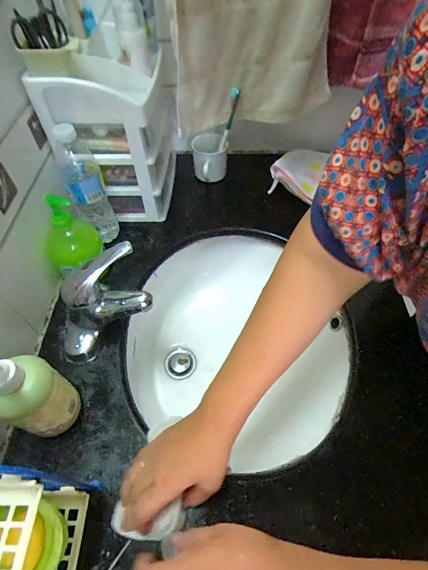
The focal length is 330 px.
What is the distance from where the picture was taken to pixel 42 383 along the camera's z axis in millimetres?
368

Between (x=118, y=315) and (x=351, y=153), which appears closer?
(x=351, y=153)

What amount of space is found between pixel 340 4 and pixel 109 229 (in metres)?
0.52

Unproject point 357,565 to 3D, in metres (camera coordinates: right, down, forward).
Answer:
(0.120, 0.234, 0.276)

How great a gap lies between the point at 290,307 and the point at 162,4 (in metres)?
0.54

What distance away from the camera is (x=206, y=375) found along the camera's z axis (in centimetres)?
66.3

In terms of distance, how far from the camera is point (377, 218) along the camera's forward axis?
286 mm

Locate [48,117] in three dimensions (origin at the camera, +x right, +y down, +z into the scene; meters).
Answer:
(-0.283, -0.287, 0.566)

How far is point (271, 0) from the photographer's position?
460mm

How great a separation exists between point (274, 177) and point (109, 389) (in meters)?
0.51

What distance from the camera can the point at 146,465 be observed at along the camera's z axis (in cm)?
36.9

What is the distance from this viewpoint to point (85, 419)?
0.45 m

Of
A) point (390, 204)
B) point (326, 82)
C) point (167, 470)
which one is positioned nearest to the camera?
point (390, 204)

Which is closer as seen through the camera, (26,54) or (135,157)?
(26,54)

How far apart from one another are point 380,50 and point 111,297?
53.7cm

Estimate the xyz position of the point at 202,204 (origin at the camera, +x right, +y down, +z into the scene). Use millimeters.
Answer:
(-28, -190, 778)

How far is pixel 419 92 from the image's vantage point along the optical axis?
195 millimetres

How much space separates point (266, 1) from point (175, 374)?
622 millimetres

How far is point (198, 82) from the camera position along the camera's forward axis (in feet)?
1.83

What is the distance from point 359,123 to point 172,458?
1.201ft

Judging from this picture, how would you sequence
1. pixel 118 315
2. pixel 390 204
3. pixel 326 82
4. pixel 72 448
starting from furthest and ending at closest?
pixel 326 82
pixel 118 315
pixel 72 448
pixel 390 204

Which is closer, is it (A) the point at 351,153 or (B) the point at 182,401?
(A) the point at 351,153

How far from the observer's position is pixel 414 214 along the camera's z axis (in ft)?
0.82
